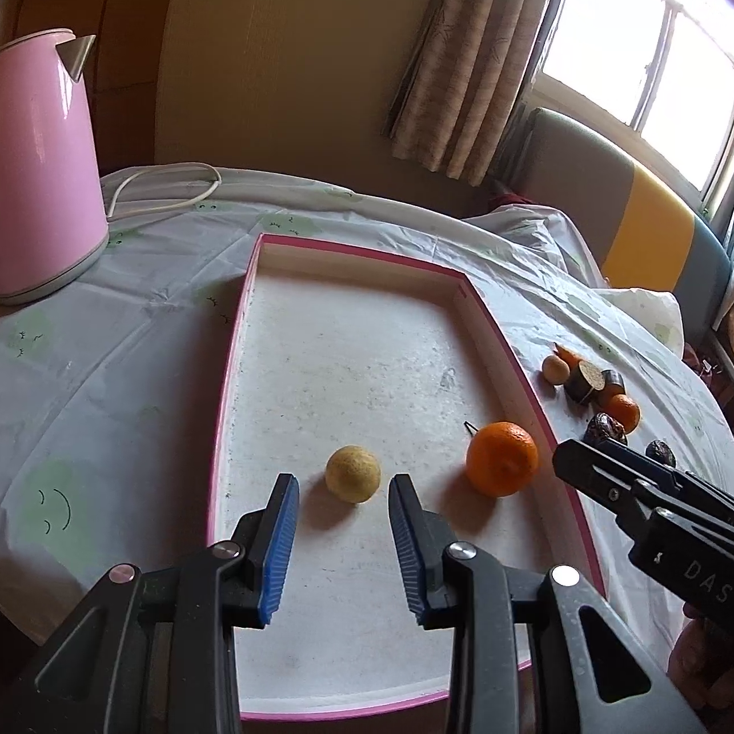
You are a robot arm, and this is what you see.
**Which horizontal direction in the camera image points from the orange @ column 501, row 461 toward the small tan round fruit @ column 352, row 469: left or right?**
Left.

**From the camera's view, is the claim 'the small tan round fruit @ column 352, row 469 is not left of the orange @ column 501, row 461' mistaken?**
Yes.

